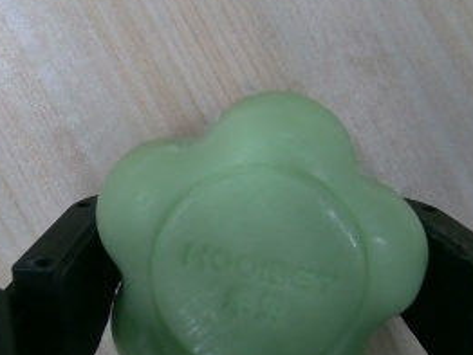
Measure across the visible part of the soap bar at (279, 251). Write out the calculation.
Real size ~ 5.4 cm
Opposite edges: (121, 273), (423, 232)
Size in the image = sqrt((423 - 121)**2 + (273 - 232)**2) = 305 px
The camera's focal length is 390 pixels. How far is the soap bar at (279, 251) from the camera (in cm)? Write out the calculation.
Depth = focal length * real size / size in the image = 390 * 5.4 / 305 = 6.9 cm
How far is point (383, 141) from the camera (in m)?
0.100
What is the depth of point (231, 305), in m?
0.066
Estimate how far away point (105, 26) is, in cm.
9.9
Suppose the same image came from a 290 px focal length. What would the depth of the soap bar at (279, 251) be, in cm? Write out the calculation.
Depth = focal length * real size / size in the image = 290 * 5.4 / 305 = 5.1 cm
